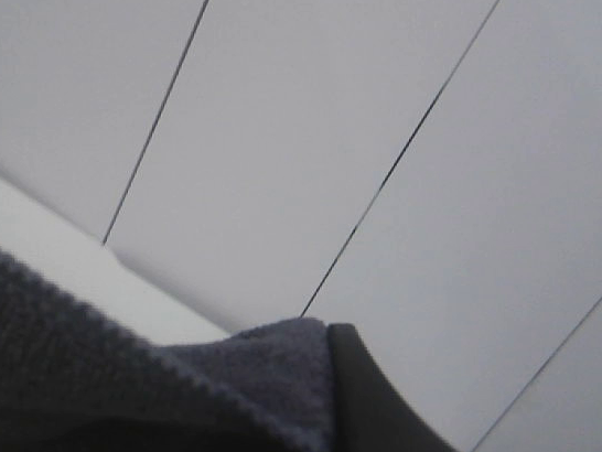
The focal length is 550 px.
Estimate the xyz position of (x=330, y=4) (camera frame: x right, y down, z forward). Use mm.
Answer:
(33, -251, 627)

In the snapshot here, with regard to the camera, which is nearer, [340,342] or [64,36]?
[340,342]

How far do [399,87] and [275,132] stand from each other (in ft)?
0.534

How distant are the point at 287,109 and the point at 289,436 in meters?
0.625

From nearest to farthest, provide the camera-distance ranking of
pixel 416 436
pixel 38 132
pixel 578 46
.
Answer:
pixel 416 436 → pixel 578 46 → pixel 38 132

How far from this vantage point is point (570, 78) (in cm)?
58.9

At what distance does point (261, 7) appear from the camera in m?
0.647

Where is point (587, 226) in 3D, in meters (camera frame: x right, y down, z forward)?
(0.331, 0.001, 0.633)

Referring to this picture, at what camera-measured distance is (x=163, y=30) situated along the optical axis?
2.252 ft

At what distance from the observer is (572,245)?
643mm

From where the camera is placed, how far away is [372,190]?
0.683m

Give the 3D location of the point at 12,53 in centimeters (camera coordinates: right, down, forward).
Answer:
(-38.2, -22.9, 75.2)

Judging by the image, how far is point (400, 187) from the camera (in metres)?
0.673

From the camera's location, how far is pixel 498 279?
678 millimetres

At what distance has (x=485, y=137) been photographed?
0.629 meters

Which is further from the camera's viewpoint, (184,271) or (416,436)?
(184,271)

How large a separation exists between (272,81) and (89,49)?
0.246 meters

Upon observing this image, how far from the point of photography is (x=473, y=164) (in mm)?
642

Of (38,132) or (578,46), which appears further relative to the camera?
(38,132)

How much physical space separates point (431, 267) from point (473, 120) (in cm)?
18.9

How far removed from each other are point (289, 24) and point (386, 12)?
113 millimetres

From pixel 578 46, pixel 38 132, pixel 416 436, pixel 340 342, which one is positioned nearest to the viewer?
pixel 416 436

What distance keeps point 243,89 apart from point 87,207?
0.299 meters
